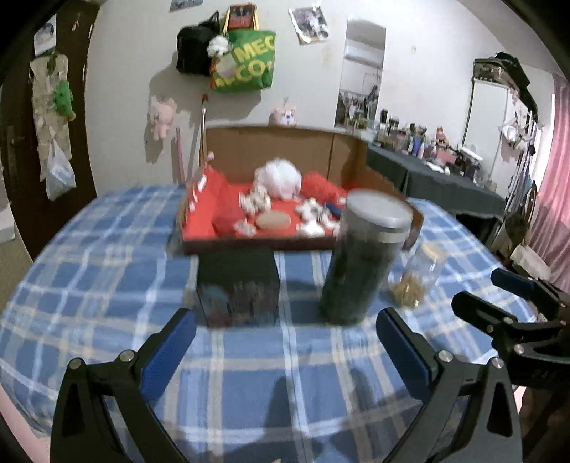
[INFO] lens-to-surface at (274, 126) distance: 0.411m
[INFO] lens-to-surface at (117, 145) distance: 1.028m
[INFO] lens-to-surface at (346, 395) distance: 0.151m
[INFO] lens-to-surface at (327, 201) distance: 0.405m
[INFO] lens-to-surface at (262, 263) distance: 0.185m
[INFO] lens-to-surface at (455, 229) distance: 0.417m
[INFO] depth at the surface at (442, 402): 0.039m
[INFO] Euclidean distance the surface at (442, 402) to the surface at (346, 395): 0.140m
